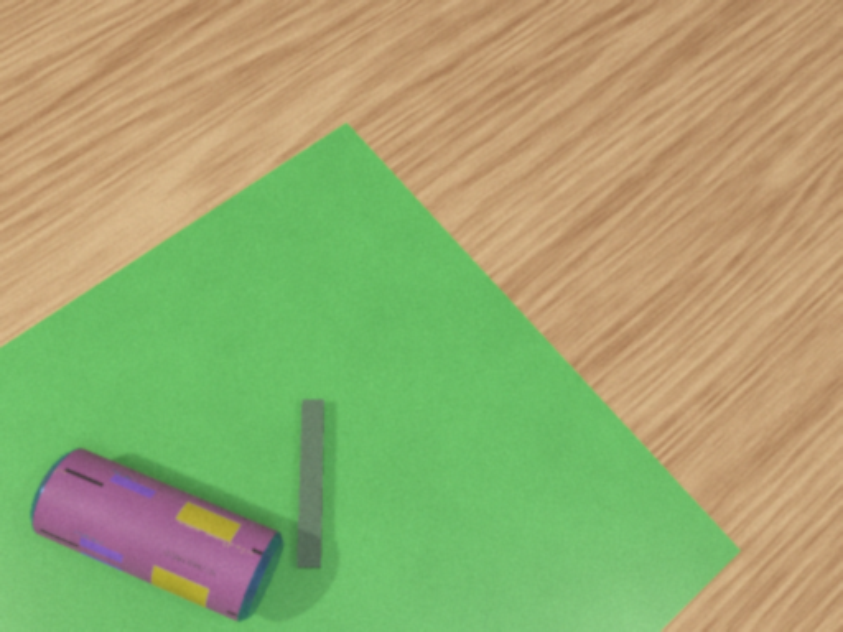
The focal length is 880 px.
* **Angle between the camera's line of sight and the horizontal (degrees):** 68
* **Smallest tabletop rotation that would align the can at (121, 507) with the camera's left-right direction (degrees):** 22
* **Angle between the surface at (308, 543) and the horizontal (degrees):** 0
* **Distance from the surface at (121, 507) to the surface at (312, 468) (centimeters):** 11
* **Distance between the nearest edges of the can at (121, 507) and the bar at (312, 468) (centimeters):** 1
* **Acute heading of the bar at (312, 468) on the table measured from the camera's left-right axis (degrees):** 89
